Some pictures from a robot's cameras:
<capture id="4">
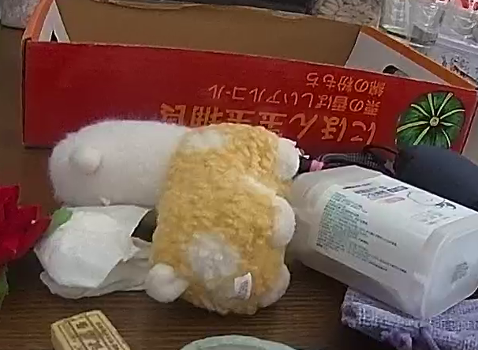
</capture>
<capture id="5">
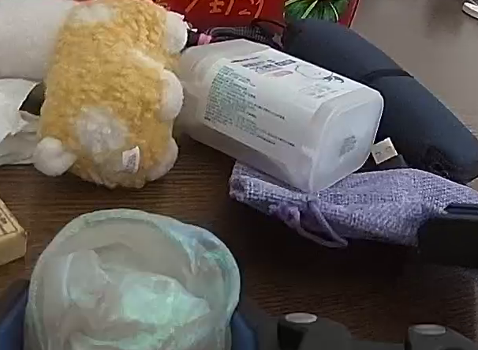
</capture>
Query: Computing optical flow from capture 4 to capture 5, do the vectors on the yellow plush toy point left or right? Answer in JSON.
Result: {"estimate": "left"}
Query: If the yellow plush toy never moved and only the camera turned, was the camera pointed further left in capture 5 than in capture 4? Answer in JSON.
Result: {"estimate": "no"}
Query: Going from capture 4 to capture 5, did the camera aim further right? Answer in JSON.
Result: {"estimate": "yes"}
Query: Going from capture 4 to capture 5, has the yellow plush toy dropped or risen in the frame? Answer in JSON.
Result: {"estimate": "risen"}
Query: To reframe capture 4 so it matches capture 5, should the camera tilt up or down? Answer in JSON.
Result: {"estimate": "down"}
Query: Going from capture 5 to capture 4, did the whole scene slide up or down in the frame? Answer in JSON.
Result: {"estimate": "down"}
